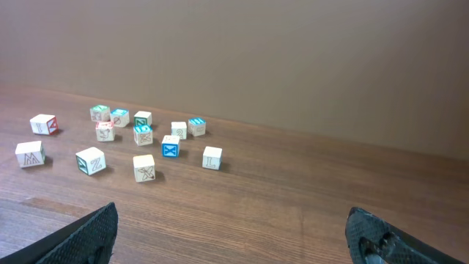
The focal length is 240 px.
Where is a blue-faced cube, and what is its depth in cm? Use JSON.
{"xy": [170, 143], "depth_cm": 44.1}
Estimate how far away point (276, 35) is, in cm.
53.9
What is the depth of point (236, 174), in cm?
42.4
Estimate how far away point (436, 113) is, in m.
0.56
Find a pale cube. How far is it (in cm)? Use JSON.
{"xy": [30, 152], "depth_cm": 36.9}
